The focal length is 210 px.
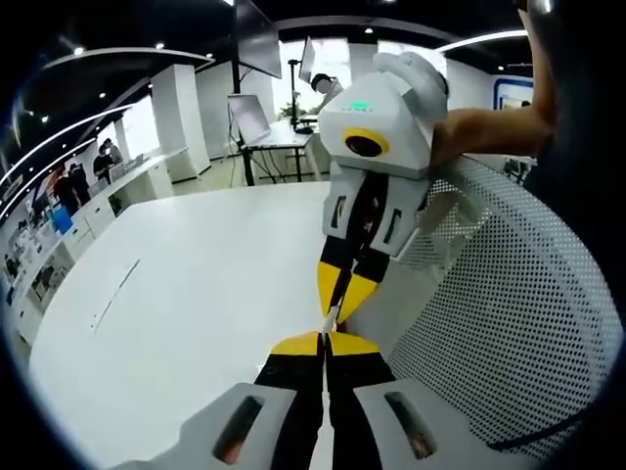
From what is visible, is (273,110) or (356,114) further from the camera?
(273,110)

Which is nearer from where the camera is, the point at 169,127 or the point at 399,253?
the point at 399,253

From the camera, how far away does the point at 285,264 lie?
1.370 ft

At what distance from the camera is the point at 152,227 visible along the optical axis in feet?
1.978

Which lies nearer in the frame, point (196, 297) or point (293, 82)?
point (196, 297)

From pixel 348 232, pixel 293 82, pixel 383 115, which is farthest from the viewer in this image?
pixel 293 82

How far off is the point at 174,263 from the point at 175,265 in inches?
0.47

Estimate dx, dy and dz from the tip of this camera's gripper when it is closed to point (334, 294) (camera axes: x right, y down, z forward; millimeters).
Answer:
(14, -5, 34)

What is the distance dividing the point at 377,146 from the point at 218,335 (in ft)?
1.130

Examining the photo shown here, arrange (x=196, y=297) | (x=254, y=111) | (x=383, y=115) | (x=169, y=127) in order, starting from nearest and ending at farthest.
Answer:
(x=383, y=115), (x=196, y=297), (x=254, y=111), (x=169, y=127)

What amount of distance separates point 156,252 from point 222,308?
0.357 metres

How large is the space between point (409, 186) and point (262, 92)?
4528 mm

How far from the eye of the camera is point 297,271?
1.310ft

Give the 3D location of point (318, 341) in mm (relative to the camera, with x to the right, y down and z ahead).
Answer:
(0, 55, 99)

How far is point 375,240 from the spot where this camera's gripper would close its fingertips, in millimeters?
67

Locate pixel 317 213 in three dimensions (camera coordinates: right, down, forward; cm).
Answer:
(-0.5, -6.0, 57.2)

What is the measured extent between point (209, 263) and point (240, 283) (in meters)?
0.113

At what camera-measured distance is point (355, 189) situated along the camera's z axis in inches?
5.96

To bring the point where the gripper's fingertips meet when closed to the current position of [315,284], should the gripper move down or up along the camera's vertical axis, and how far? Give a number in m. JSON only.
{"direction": "down", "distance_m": 0.038}

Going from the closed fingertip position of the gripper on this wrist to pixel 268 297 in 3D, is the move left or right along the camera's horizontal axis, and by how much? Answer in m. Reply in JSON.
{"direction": "left", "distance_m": 0.088}

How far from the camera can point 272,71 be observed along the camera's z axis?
2.473 ft

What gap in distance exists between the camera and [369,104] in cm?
8.1

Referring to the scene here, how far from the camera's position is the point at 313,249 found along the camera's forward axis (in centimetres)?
45.1

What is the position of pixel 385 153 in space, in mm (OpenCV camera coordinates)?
(35, -44, 100)

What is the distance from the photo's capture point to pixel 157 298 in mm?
341

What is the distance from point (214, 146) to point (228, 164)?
0.815 m

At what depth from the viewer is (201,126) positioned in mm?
3871
